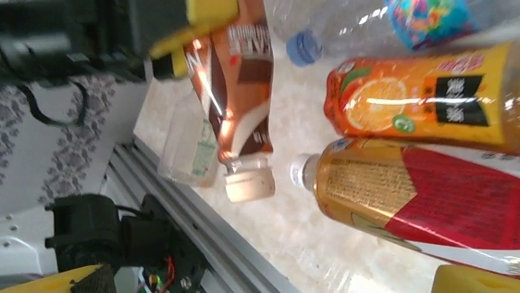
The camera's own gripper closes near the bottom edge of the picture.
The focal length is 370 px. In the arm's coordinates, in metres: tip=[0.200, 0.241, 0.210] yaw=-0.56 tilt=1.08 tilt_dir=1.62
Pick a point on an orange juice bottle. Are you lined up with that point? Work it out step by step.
Orange juice bottle: pixel (500, 95)
Spot straight below the gripper: (504, 281)
Error right in the image ≈ 0.033 m
Error up in the image ≈ 0.091 m
Image right, in the arm's axes = (cos(yaw), sin(yaw)) = (cos(-0.56), sin(-0.56)) = (0.847, -0.531)
Image up, in the arm's axes = (-sin(yaw), cos(yaw)) = (0.531, 0.847)
Move = error right * image right + error up * image up = 0.033 * (0.847, -0.531) + 0.091 * (0.531, 0.847) = (0.076, 0.060) m
Target = tip + move = (0.200, 0.241) + (0.076, 0.060) = (0.276, 0.301) m
Distance to move = sqrt(0.076^2 + 0.060^2) = 0.097 m
Lined up (within 0.02 m)? 0.097 >= 0.02, so no
